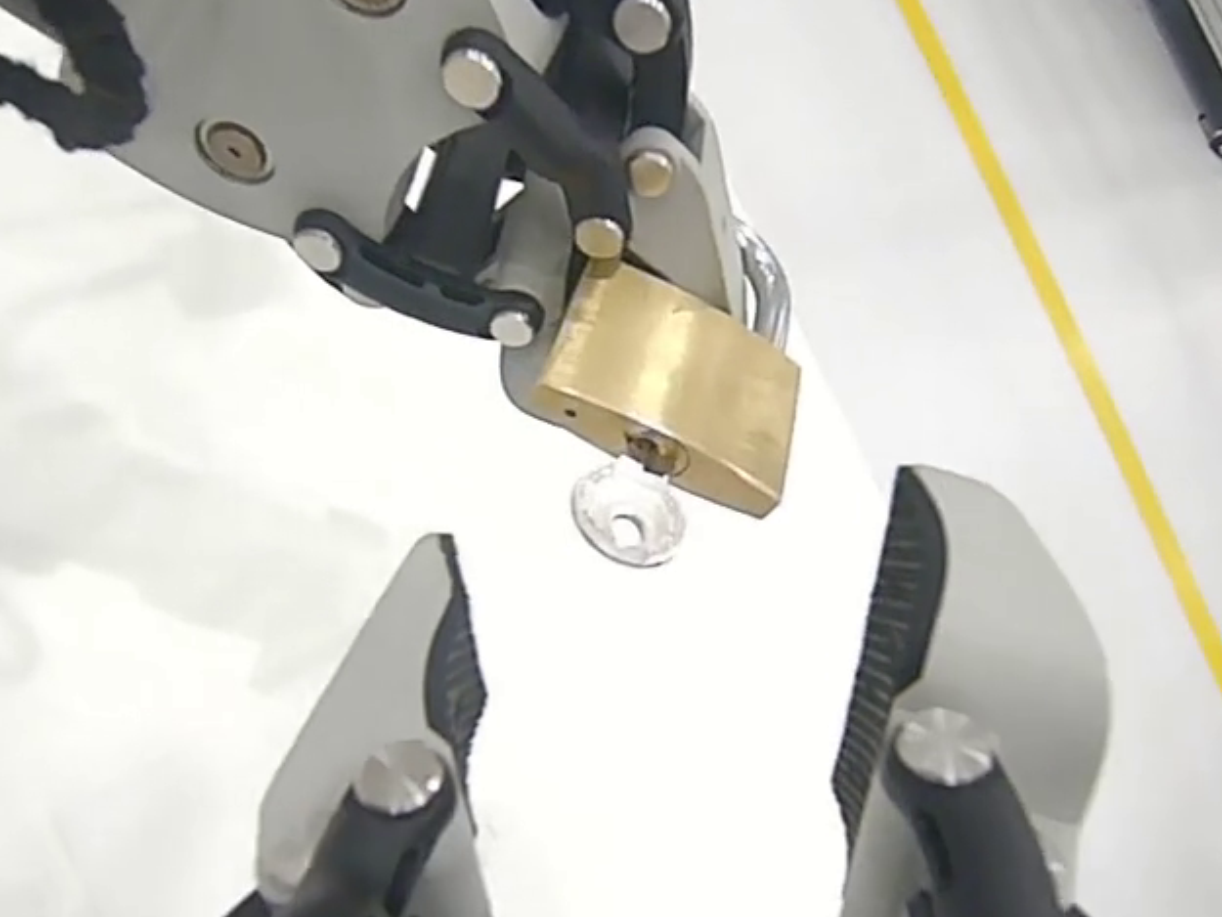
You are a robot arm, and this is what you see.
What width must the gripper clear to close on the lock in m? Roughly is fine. 0.03 m
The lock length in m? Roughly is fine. 0.04 m
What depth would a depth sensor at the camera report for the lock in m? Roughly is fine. 0.16 m
